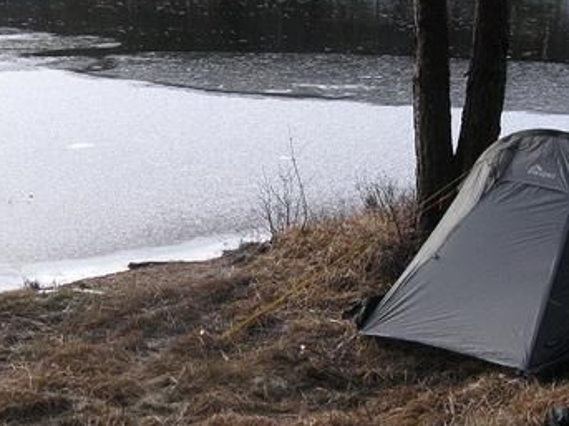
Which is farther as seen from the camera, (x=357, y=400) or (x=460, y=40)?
(x=460, y=40)

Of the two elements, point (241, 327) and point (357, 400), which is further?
point (241, 327)

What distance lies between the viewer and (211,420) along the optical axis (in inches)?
182

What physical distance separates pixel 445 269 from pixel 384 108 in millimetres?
8065

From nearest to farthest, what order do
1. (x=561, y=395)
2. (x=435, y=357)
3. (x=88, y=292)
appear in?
(x=561, y=395) < (x=435, y=357) < (x=88, y=292)

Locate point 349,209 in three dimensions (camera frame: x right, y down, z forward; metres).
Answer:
(0.59, -0.03, 8.86)

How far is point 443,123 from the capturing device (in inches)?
264

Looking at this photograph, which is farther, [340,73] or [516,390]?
[340,73]

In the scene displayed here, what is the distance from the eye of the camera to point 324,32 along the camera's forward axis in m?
20.9

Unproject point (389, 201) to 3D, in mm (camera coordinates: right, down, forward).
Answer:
(752, -84, 6989)

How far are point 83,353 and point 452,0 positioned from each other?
22647 mm

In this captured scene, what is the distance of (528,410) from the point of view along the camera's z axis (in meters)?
4.41

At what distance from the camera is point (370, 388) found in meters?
5.18

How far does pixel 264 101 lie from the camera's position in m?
14.0

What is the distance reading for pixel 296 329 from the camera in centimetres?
589

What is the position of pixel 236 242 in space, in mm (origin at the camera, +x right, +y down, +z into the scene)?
(-410, 254, 8405)

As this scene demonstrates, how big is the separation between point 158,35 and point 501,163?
16.0 m

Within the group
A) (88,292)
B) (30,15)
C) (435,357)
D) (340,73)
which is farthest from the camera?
(30,15)

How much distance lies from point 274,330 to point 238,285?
0.77 metres

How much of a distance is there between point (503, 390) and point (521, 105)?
30.5 feet

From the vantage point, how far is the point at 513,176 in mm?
5612

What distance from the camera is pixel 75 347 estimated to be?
5540 mm

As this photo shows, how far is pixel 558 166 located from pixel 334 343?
163 centimetres
